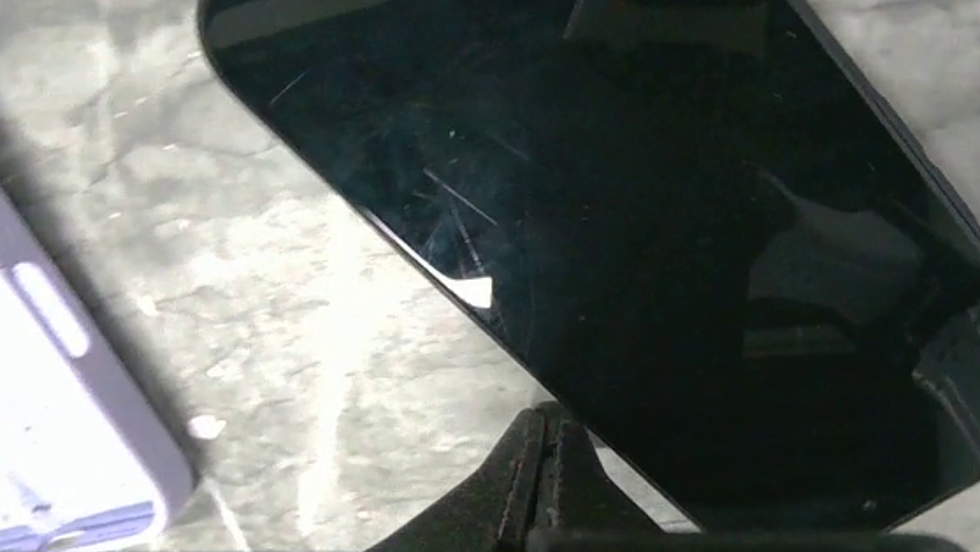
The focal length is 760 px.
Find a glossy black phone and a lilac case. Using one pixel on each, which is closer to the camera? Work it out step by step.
Glossy black phone: pixel (564, 88), depth ≈ 11.7 cm
Lilac case: pixel (0, 450), depth ≈ 16.4 cm
Comparison: 11.7 < 16.4
Closer: glossy black phone
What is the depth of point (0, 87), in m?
0.127
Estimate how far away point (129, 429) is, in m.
0.150
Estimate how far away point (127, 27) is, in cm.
12.0
